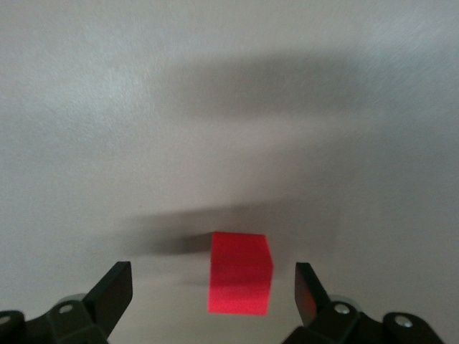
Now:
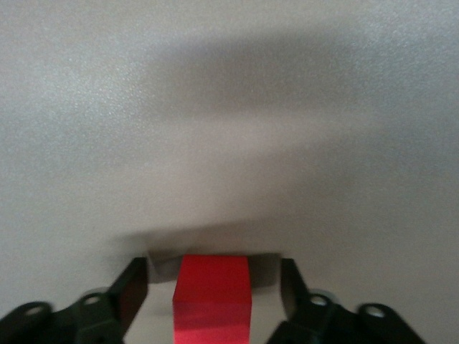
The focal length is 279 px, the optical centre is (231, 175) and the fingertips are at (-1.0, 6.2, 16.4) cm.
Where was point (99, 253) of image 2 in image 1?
[119, 231]
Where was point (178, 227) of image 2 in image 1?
[200, 208]
